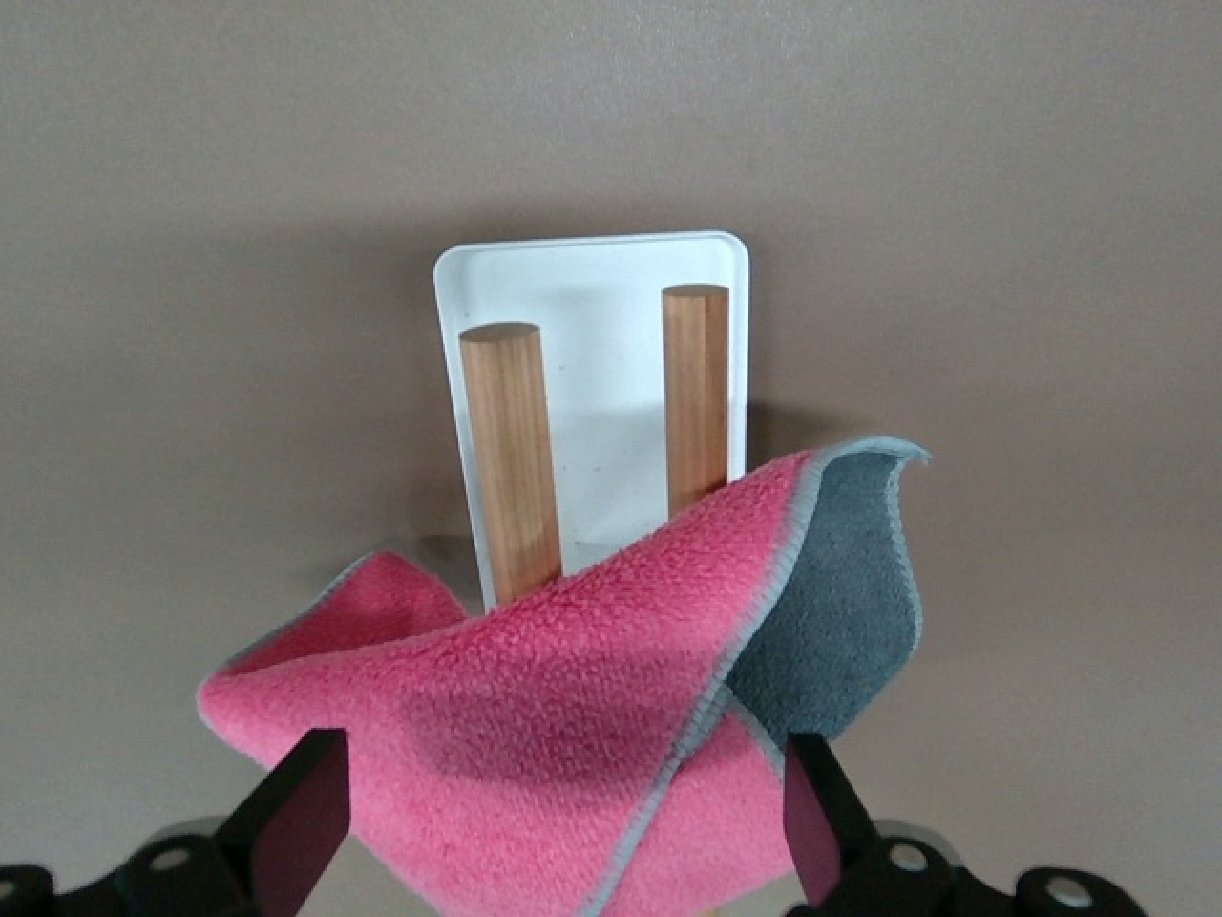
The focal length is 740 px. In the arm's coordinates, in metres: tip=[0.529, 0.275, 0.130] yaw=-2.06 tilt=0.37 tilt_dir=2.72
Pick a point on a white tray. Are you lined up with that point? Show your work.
White tray: at (592, 291)
Going straight down, the gripper lands at: (570, 746)
Error right in the image ≈ 0.007 m
Error up in the image ≈ 0.070 m
Image right, in the arm's axes = (cos(yaw), sin(yaw)) = (cos(-2.06), sin(-2.06)) = (-0.470, -0.883)
Image up, in the arm's axes = (-sin(yaw), cos(yaw)) = (0.883, -0.470)
Move = error right × image right + error up × image up = 0.007 × (-0.470, -0.883) + 0.070 × (0.883, -0.470) = (0.059, -0.039) m
New position = tip + move = (0.529, 0.275) + (0.059, -0.039) = (0.588, 0.236) m
Length of the move = √(0.059² + (-0.039)²) = 0.071 m
Lined up (within 0.02 m)? 0.071 ≥ 0.02, so no
